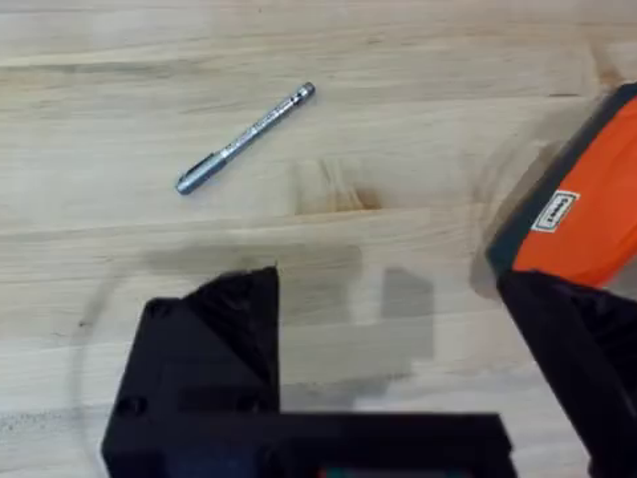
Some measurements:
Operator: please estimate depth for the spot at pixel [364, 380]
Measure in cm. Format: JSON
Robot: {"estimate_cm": 39.9}
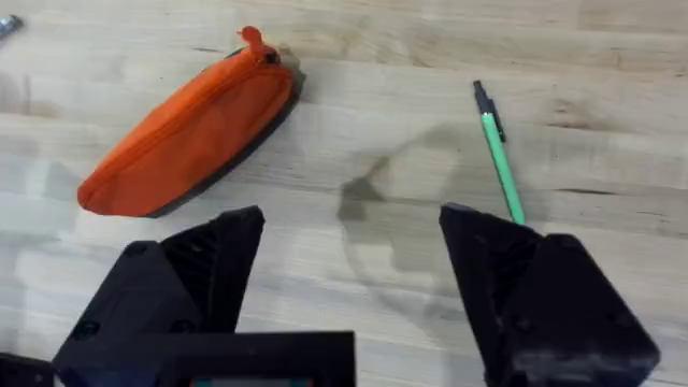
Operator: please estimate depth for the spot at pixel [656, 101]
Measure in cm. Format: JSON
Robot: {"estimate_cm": 35.9}
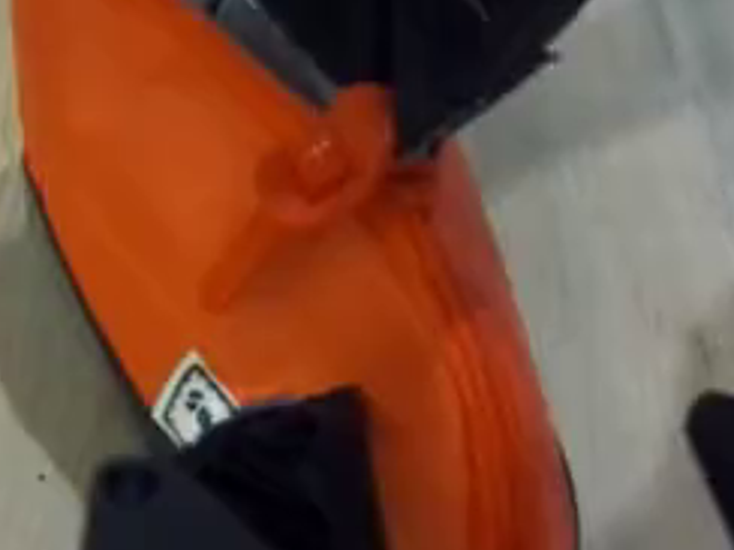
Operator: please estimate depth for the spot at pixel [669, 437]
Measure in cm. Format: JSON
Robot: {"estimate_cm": 29.9}
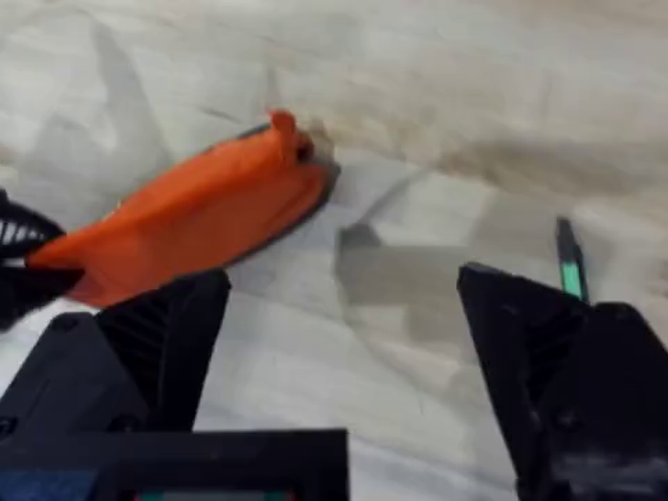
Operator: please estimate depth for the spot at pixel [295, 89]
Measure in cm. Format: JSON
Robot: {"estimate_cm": 40.0}
